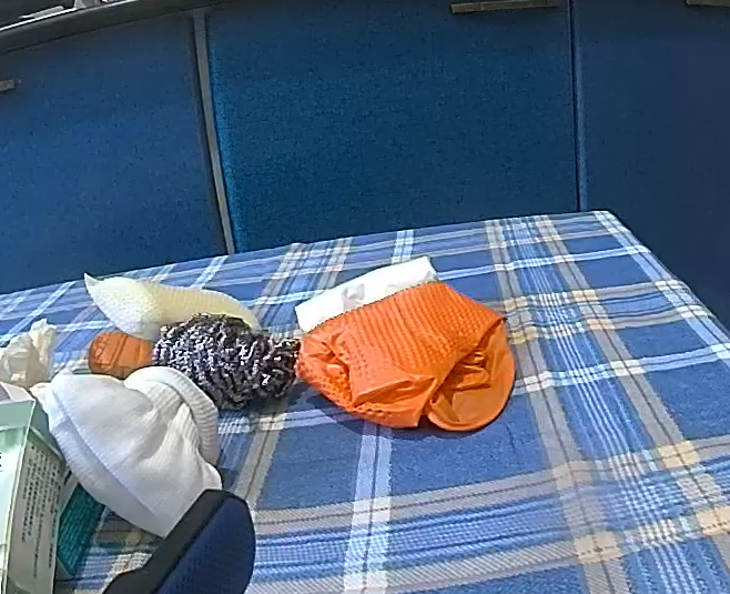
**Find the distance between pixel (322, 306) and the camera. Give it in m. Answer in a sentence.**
The distance from the camera to pixel (322, 306) is 0.330 meters.

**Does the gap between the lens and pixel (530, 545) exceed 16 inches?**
No.

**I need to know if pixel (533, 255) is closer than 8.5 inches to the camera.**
No.

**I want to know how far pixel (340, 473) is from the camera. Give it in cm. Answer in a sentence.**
From where the picture was taken, pixel (340, 473) is about 24.3 centimeters away.

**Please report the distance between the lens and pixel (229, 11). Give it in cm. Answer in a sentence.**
Relative to the camera, pixel (229, 11) sits at a depth of 67.9 centimeters.

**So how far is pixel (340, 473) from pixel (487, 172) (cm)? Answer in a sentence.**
As the crow flies, pixel (340, 473) to pixel (487, 172) is 64.8 centimeters.

